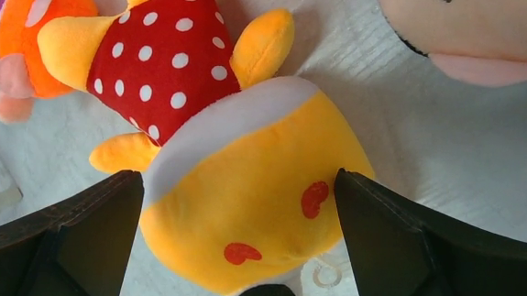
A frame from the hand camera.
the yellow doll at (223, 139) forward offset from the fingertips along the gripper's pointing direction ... 7 mm
